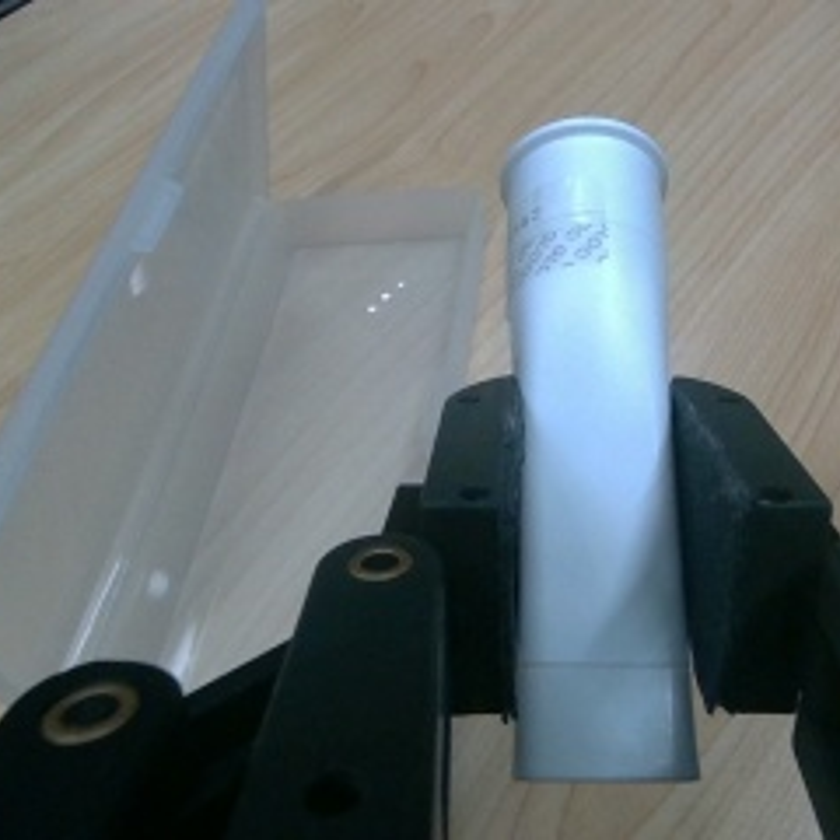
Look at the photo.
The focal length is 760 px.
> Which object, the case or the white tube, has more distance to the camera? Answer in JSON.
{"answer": "case"}
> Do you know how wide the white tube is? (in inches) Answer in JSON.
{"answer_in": 0.7}
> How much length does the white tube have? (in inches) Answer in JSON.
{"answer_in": 3.0}
